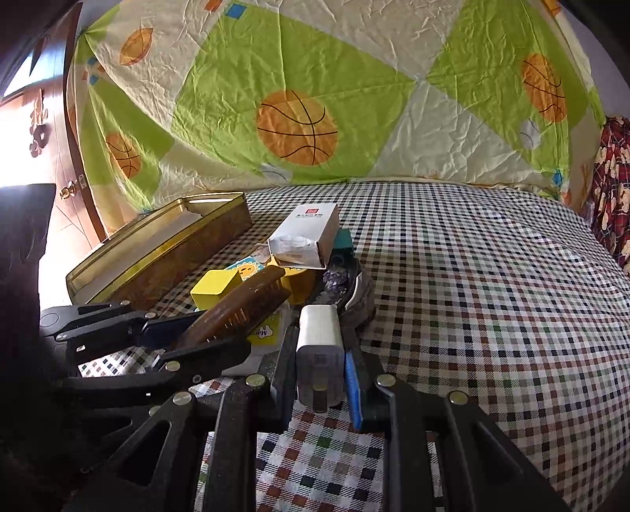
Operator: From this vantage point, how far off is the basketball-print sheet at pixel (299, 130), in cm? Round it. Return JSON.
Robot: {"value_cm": 40}
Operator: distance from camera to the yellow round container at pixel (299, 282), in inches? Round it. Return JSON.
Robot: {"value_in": 7}
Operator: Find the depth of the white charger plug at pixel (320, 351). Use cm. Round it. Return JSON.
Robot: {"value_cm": 10}
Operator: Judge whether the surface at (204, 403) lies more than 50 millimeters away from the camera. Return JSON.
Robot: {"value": true}
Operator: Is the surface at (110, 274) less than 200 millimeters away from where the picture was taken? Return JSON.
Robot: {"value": false}
